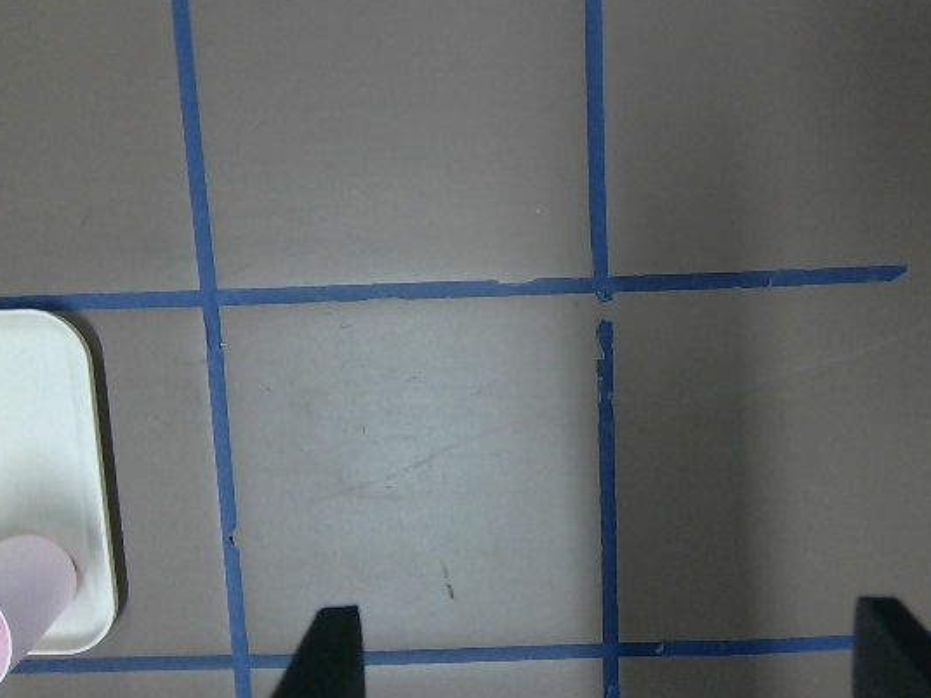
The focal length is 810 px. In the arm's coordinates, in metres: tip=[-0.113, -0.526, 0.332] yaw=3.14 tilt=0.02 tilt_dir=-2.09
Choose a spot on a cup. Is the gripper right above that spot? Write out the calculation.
Cup: pixel (28, 577)
Going straight down, the gripper lands at: (561, 369)
Error right in the image ≈ -0.312 m
Error up in the image ≈ -0.108 m
Image right, in the arm's axes = (cos(yaw), sin(yaw)) = (cos(3.14), sin(3.14)) = (-1.000, 0.002)
Image up, in the arm's axes = (-sin(yaw), cos(yaw)) = (-0.002, -1.000)
Move = error right × image right + error up × image up = -0.312 × (-1.000, 0.002) + (-0.108) × (-0.002, -1.000) = (0.312, 0.107) m
Target = tip + move = (-0.113, -0.526) + (0.312, 0.107) = (0.199, -0.419) m
Distance to move = √(0.312² + 0.107²) = 0.330 m
Lined up (within 0.02 m)? 0.330 ≥ 0.02, so no
